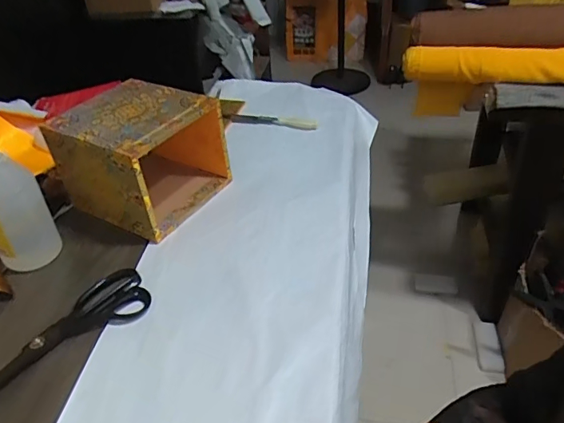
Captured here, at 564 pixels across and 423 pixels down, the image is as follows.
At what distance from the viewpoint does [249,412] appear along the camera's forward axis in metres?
0.46

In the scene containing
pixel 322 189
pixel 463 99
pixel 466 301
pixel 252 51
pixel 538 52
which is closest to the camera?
pixel 322 189

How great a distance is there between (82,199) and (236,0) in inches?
49.35

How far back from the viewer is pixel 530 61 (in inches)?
36.20

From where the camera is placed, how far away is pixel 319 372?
1.615 ft

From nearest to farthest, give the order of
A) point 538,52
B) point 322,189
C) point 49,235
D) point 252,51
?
point 49,235, point 322,189, point 538,52, point 252,51

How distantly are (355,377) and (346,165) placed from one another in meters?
0.40

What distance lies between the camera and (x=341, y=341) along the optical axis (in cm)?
52.4

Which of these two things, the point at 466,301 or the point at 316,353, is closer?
the point at 316,353

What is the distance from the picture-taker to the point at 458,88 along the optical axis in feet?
3.31

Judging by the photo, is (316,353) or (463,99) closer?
(316,353)

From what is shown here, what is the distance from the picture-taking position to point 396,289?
1.48m

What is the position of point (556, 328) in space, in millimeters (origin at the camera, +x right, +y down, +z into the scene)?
(617, 263, 1061)

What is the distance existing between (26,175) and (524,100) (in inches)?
33.49

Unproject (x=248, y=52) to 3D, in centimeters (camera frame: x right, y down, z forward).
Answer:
(-11.9, -57.3, 169.8)

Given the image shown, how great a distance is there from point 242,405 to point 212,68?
1.28 meters

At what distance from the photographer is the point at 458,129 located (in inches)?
88.36

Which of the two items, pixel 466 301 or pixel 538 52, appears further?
pixel 466 301

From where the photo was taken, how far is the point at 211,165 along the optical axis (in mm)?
761

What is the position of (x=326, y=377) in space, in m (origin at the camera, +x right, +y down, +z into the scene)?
(0.046, 0.171, 0.486)

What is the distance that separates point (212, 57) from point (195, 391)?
1295mm

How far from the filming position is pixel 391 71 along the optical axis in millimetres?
2655

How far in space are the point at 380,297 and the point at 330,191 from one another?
2.512 ft
